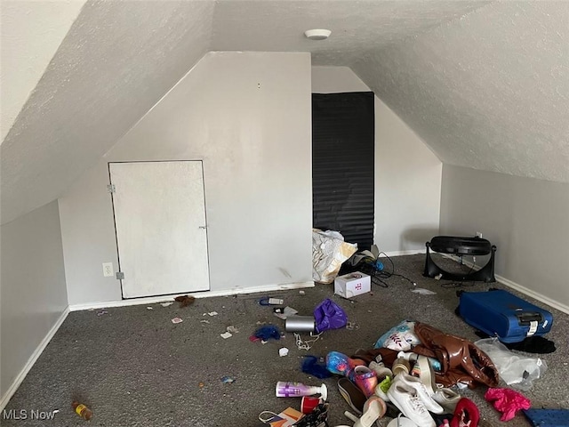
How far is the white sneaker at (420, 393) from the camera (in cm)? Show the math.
Edges: (397, 374), (443, 412)
True size across the view ≈ 29.9 cm
Size in the image = √((443 - 397)² + (412 - 374)²) = 60 px
Focal length ≈ 410 px
Distance = focal length × true size / size in the image = 410 × 29.9 / 60 = 204.3 cm
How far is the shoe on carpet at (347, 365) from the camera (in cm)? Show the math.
Edges: (329, 352), (363, 364)
True size across the view ≈ 21.8 cm
Size in the image = √((363 - 329)² + (364 - 352)²) = 36 px
Distance = focal length × true size / size in the image = 410 × 21.8 / 36 = 248.3 cm
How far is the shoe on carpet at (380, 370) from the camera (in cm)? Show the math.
Edges: (369, 364), (392, 377)
True size across the view ≈ 15.2 cm
Size in the image = √((392 - 369)² + (377 - 364)²) = 26 px
Distance = focal length × true size / size in the image = 410 × 15.2 / 26 = 239.7 cm
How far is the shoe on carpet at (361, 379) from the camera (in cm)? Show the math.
Edges: (352, 368), (374, 392)
True size across the view ≈ 17.9 cm
Size in the image = √((374 - 352)² + (392 - 368)²) = 33 px
Distance = focal length × true size / size in the image = 410 × 17.9 / 33 = 222.4 cm
